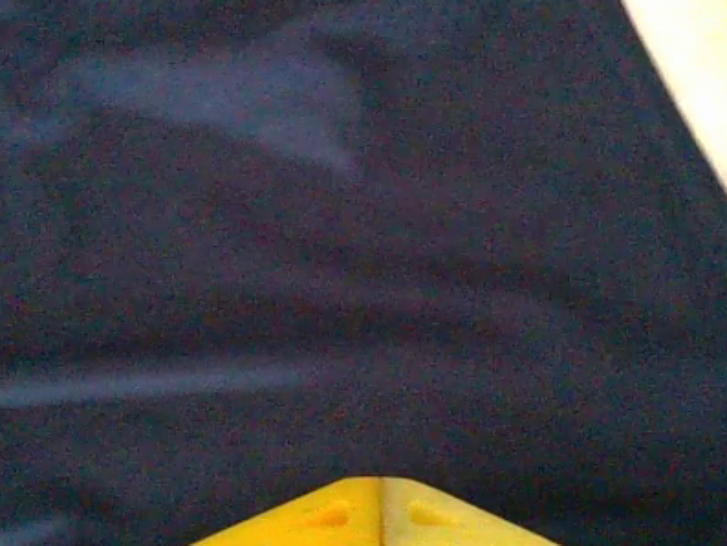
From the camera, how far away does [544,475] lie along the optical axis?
0.625 feet

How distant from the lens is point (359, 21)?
0.192 m

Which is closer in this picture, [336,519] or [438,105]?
[336,519]

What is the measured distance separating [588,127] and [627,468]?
0.294 feet

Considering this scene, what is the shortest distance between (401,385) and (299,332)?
32 mm

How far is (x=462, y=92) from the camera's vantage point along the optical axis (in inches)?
7.52

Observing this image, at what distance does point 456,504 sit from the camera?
3.26 inches

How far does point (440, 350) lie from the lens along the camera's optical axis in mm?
195

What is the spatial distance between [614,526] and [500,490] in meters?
0.031

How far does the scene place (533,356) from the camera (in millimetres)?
191

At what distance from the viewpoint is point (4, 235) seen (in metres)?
0.210

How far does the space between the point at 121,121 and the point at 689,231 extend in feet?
0.523

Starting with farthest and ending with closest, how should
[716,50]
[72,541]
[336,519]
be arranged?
1. [72,541]
2. [716,50]
3. [336,519]

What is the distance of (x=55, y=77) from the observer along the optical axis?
205 mm

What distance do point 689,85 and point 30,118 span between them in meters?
0.184

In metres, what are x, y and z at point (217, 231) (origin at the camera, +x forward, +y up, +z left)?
(0.204, 0.012, 0.041)

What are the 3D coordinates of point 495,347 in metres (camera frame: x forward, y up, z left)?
(0.193, -0.020, -0.035)

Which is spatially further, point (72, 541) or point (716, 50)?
point (72, 541)

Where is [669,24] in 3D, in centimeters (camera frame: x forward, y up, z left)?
(18.3, 6.4, -7.9)

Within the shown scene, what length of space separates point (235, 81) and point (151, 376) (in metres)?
0.087

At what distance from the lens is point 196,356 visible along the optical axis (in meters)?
0.205

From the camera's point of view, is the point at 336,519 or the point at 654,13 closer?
the point at 336,519

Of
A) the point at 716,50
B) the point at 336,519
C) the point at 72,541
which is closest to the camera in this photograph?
the point at 336,519
